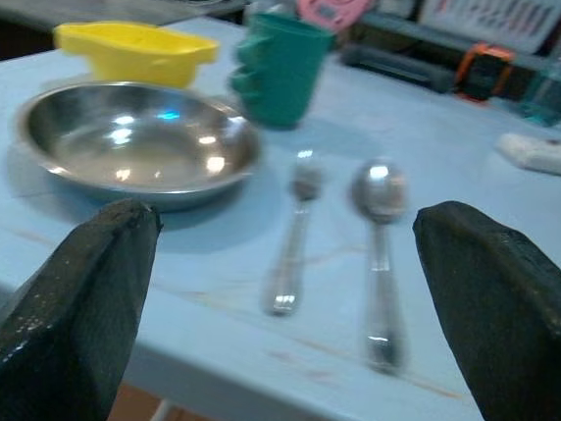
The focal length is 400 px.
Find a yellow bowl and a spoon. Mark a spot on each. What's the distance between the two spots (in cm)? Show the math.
Yellow bowl: pixel (122, 50), depth ≈ 31.1 cm
Spoon: pixel (379, 188), depth ≈ 28.2 cm
Offset across the image ≈ 22.2 cm
Depth offset = 31.1 − 28.2 = 2.9 cm
Distance = √(offset across the image² + depth offset²) = √(22.2² + 2.9²) = 22.4 cm
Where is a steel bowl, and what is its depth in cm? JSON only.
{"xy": [170, 148], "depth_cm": 29.4}
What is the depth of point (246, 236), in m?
0.235
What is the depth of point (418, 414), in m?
0.161
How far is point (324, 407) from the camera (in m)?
0.155
